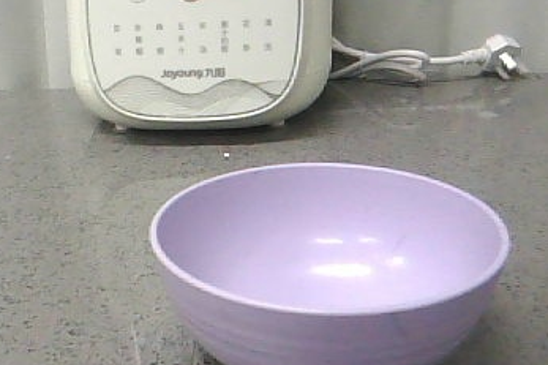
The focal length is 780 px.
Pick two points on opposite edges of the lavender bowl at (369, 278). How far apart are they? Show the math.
Real span ≈ 11.2 cm
Endpoints: (163, 278), (498, 278)
Span in the image = 498 − 163 = 335 px
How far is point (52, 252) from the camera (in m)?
0.430
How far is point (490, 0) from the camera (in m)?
0.703
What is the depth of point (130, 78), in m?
0.556
